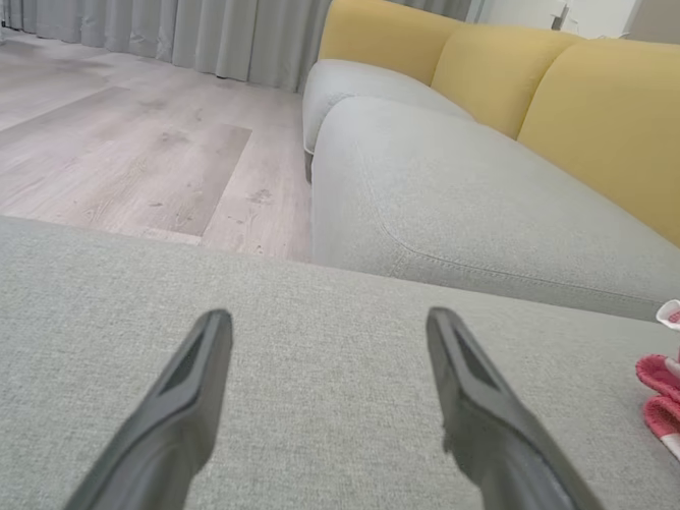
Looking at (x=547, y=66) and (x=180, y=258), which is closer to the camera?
(x=180, y=258)

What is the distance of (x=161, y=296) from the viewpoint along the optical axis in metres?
0.293

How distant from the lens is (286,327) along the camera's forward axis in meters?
0.290

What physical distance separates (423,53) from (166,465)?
2.814m

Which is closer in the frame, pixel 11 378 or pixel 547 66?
pixel 11 378

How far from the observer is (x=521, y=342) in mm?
342

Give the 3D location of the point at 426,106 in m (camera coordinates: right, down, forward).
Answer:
(0.267, -0.462, 1.594)

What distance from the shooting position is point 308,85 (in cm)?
225.3

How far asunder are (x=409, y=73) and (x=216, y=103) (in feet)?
3.348

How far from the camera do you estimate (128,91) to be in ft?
7.857

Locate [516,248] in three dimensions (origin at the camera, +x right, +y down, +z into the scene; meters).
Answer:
(0.216, -0.007, 0.619)

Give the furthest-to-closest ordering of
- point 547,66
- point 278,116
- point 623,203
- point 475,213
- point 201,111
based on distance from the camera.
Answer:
point 278,116 → point 201,111 → point 547,66 → point 623,203 → point 475,213

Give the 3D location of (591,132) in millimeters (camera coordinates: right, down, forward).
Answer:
(610, -296, 1237)

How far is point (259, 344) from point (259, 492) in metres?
0.095

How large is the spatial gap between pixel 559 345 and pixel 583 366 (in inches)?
1.01

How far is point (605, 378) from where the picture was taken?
0.318 m

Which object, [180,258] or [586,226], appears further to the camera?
[586,226]

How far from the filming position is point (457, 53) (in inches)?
93.35

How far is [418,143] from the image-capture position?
98.0cm

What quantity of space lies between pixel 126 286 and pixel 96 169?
1.300m

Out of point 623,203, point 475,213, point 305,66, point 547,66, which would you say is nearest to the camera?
point 475,213

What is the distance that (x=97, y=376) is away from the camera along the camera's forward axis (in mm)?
221

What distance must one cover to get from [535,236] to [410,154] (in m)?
0.317
